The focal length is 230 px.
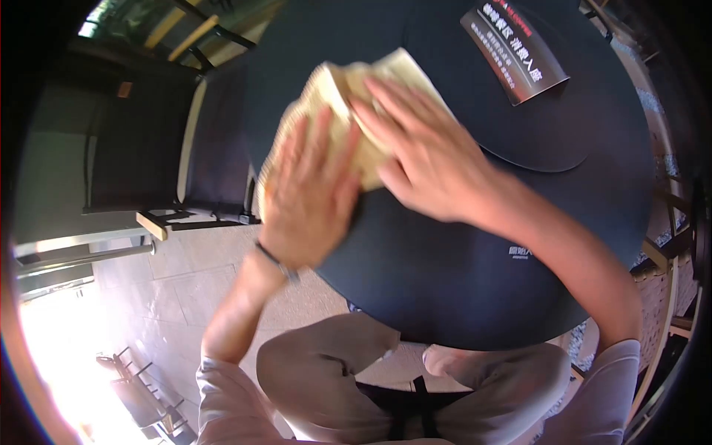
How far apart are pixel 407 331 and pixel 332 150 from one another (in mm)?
232

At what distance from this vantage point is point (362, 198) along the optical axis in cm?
24.3

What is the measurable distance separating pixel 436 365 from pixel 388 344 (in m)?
0.17

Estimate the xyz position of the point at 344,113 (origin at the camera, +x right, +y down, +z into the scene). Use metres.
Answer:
(-0.019, -0.125, 0.223)

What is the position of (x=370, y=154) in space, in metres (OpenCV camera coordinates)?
(0.009, -0.079, 0.234)

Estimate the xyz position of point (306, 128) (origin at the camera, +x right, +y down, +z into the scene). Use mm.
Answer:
(-64, -115, 238)

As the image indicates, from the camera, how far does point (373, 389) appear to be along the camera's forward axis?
1.838 ft

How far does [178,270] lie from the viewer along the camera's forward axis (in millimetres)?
919

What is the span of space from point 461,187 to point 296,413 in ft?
1.21

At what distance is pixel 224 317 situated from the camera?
0.22 meters

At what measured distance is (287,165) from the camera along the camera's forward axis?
234mm

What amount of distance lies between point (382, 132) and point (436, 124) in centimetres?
5.4

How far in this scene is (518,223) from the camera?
160 mm

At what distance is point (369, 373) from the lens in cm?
72.9

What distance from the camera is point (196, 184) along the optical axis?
1.727 ft

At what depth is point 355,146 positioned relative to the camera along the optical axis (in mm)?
233
